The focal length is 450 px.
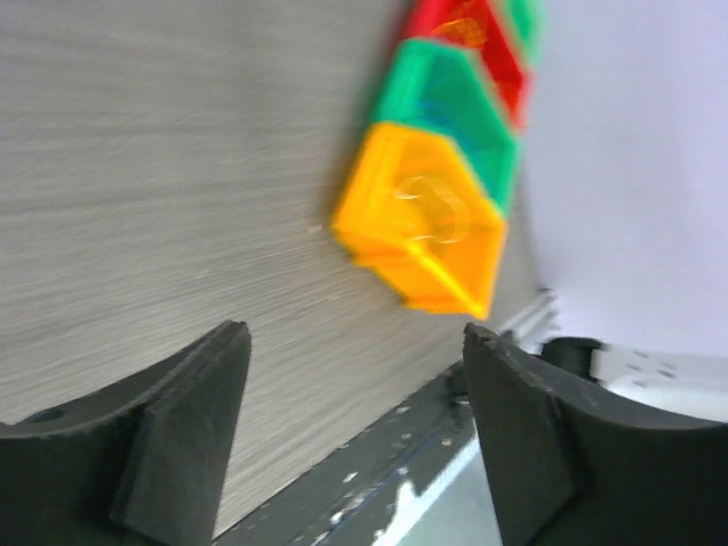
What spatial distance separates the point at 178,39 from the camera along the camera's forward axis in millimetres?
300

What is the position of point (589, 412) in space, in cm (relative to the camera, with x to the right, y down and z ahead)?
(3.7, 2.2, 7.3)

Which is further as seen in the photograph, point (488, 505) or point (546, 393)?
point (488, 505)

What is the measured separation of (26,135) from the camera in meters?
0.232

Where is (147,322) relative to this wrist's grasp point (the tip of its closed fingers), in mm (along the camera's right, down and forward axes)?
(-130, 11, 123)

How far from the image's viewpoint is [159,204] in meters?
0.283

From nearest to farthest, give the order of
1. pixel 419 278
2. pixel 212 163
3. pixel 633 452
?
pixel 633 452, pixel 212 163, pixel 419 278

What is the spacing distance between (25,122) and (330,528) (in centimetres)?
35.9

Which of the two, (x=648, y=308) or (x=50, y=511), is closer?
(x=50, y=511)

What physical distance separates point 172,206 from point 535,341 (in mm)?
646

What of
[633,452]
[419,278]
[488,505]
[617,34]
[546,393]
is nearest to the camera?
[633,452]

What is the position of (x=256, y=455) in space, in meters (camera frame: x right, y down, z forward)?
(-0.079, 0.132, 0.325)

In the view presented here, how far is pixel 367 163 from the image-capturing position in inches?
15.39

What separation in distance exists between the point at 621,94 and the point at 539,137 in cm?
13.5

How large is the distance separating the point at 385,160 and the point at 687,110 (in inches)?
21.29

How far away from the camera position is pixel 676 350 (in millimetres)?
732

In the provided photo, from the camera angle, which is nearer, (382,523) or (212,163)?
(212,163)

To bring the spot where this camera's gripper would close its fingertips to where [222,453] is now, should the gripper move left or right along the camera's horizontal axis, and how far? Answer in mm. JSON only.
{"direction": "left", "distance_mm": 34}

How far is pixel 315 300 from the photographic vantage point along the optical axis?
0.380 m

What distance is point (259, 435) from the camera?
328 mm

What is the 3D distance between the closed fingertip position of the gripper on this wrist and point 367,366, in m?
0.285

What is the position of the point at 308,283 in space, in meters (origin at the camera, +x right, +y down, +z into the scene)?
(-0.047, 0.007, 0.376)

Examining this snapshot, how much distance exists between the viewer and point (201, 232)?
0.304 metres

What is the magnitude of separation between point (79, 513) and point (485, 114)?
0.524 m

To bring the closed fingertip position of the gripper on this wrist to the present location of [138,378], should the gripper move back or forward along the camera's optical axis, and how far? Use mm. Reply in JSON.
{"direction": "back", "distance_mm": 55}

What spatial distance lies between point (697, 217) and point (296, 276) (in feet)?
2.108

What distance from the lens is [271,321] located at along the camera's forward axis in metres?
0.343
